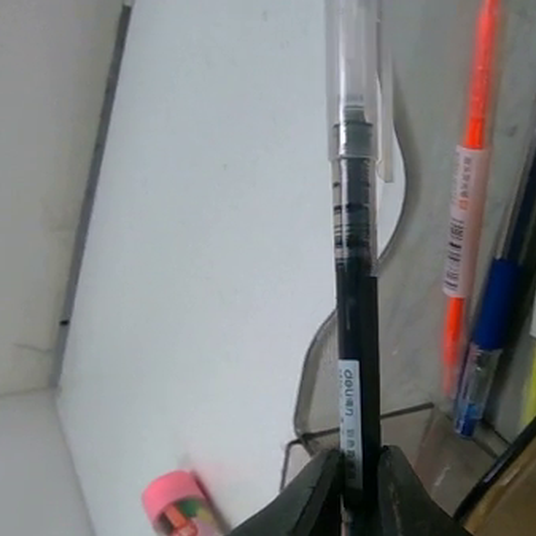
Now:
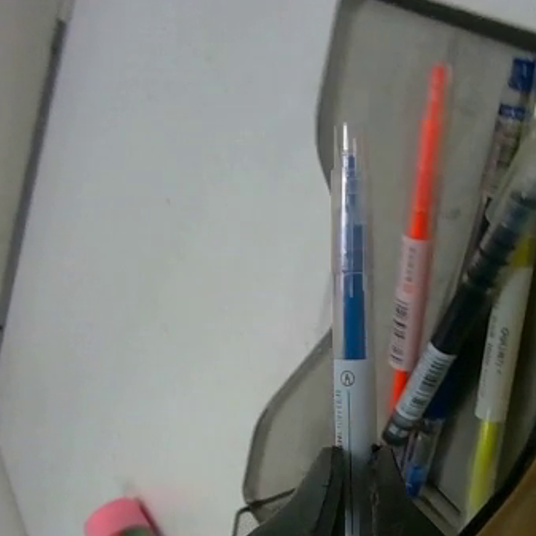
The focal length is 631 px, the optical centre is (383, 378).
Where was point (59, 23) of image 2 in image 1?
[124, 8]
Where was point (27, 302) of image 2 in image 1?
[91, 287]
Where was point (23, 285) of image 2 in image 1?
[87, 270]
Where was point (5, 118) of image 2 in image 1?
[73, 105]
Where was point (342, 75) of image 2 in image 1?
out of view
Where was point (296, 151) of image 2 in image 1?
hidden
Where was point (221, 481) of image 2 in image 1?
[274, 445]
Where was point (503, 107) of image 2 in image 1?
out of view
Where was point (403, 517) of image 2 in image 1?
on the gripper
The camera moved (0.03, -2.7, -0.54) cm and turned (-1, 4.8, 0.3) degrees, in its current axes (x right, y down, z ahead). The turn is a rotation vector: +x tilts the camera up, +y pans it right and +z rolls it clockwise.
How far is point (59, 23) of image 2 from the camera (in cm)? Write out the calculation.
In image 1: (124, 8)
Lens distortion: too large to triangulate
Estimated depth: about 43.0 cm
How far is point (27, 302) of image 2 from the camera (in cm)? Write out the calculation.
In image 1: (91, 287)
Lens distortion: small
Without the rotation = (91, 287) rotated by (1, -4.8, -0.3) degrees = (23, 273)
Shift in y = 273 - 302 = -29 px
Pixels from centre = 273 - 378 = -105 px
Depth = (focal length * move down - pixels from centre * move ahead) / shift = (631 * (-2.7) - (-105) * (-0.54)) / (-29) = (-1703.7 - 56.7) / (-29) = -1760.4 / (-29) = 60.7 cm
